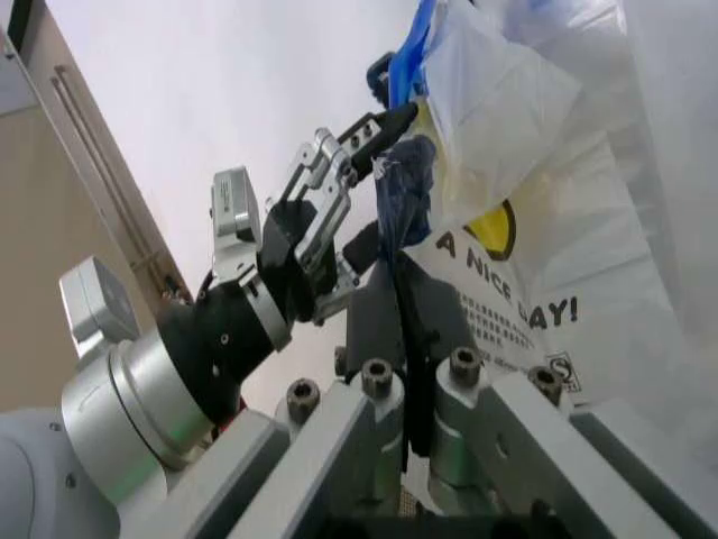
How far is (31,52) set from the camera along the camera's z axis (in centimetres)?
217.3

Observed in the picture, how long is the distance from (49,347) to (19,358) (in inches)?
4.24

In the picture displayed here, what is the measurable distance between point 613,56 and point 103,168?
2730 millimetres

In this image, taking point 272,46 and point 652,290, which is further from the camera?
point 272,46

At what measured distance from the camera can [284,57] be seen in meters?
0.54

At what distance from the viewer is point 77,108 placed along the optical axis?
88.22 inches

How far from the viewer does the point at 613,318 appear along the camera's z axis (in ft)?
1.37

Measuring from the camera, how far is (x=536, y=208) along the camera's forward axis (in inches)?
16.41

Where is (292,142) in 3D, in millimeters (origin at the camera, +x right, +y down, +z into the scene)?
(-102, -156, 586)

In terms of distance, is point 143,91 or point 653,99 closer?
point 653,99

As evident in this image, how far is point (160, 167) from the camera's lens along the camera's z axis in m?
0.78

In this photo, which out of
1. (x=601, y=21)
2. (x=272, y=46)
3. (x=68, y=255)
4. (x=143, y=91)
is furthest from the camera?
(x=68, y=255)

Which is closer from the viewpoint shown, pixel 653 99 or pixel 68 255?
pixel 653 99

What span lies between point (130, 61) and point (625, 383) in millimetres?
919

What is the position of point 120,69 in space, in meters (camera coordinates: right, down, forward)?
(-0.479, -0.310, 0.736)

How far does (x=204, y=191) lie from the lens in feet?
2.41

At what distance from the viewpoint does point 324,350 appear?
2.352ft

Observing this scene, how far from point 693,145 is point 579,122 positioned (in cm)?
10.4

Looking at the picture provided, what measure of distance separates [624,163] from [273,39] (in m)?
0.47

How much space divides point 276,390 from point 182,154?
0.43 m

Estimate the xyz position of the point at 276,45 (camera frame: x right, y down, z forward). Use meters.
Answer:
(-0.118, -0.253, 0.542)

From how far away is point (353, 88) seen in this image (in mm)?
506

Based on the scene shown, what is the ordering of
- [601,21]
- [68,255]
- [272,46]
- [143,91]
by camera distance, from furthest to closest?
[68,255] > [143,91] > [272,46] > [601,21]
